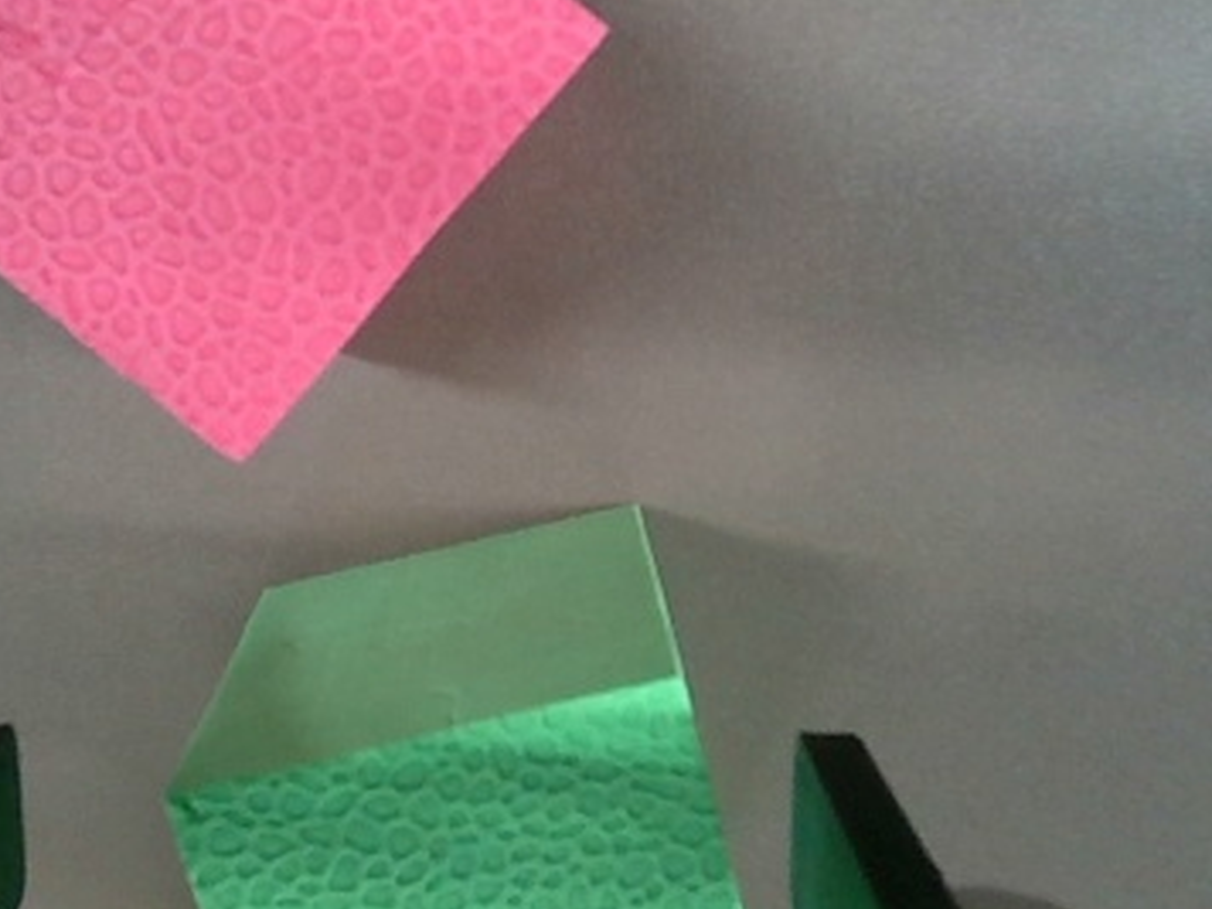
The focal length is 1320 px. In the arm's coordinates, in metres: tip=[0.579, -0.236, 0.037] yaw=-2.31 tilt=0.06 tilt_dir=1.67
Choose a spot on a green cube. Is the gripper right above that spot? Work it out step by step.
Green cube: pixel (474, 839)
Spot straight below the gripper: (404, 806)
Offset right in the image ≈ 0.010 m
Offset up in the image ≈ 0.007 m (as if seen from straight overhead; perspective puts the point's pixel below the landing spot)
Image right, in the arm's axes = (cos(yaw), sin(yaw)) = (cos(-2.31), sin(-2.31)) = (-0.674, -0.739)
Image up, in the arm's axes = (-sin(yaw), cos(yaw)) = (0.739, -0.674)
Move = offset right * image right + offset up * image up = 0.010 * (-0.674, -0.739) + 0.007 * (0.739, -0.674) = (-0.002, -0.012) m
New position = tip + move = (0.579, -0.236) + (-0.002, -0.012) = (0.577, -0.248) m
Length of the move = sqrt((-0.002)^2 + (-0.012)^2) = 0.012 m
Lined up (within 0.02 m)? 0.012 < 0.02, so yes
